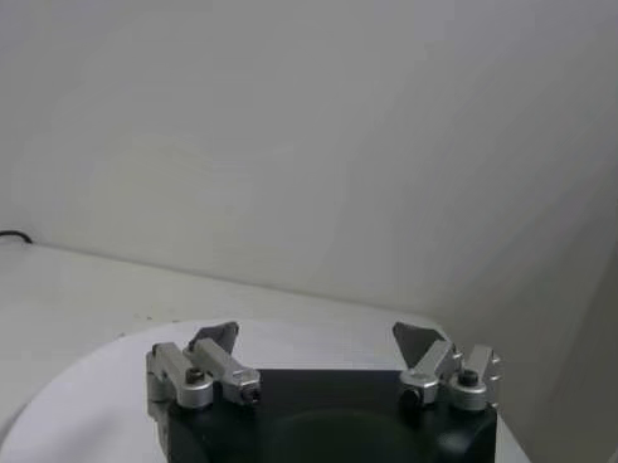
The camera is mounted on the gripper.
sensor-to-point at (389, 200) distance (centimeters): 56.6
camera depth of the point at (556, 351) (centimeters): 61.9
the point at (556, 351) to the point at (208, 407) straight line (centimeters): 63.9
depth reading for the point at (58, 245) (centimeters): 58.9
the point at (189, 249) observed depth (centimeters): 58.7
